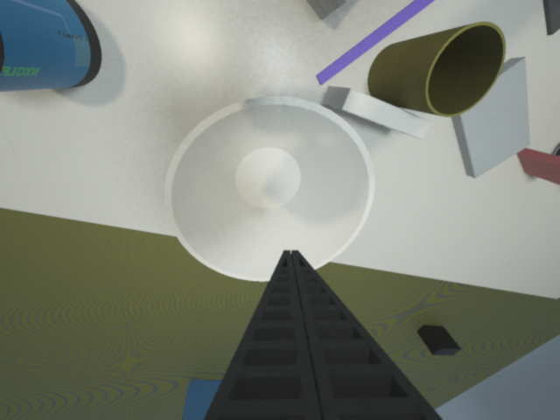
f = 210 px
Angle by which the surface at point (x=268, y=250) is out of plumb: 35 deg
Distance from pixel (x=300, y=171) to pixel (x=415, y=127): 11.2 centimeters
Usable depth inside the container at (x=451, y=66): 7.6 centimeters
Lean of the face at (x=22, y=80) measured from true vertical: 0 deg
